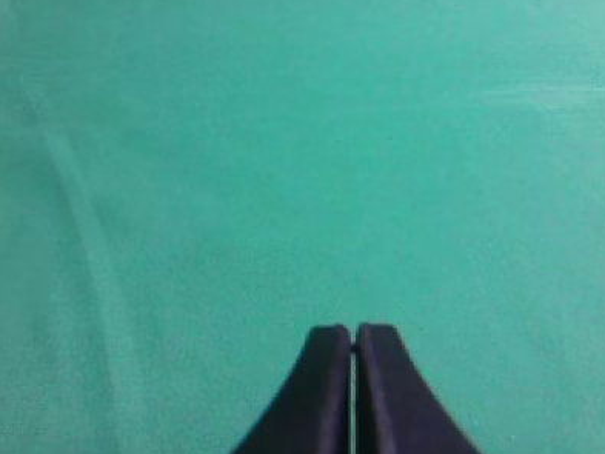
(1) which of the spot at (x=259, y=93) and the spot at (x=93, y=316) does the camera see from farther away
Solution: the spot at (x=259, y=93)
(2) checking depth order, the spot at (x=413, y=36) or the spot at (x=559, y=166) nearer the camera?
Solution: the spot at (x=559, y=166)
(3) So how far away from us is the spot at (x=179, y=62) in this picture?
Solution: 41.8 centimetres
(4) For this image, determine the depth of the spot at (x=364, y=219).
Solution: 32.5 centimetres
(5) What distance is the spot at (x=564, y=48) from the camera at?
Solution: 40.4 centimetres
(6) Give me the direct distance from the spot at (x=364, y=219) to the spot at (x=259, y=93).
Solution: 10.8 centimetres
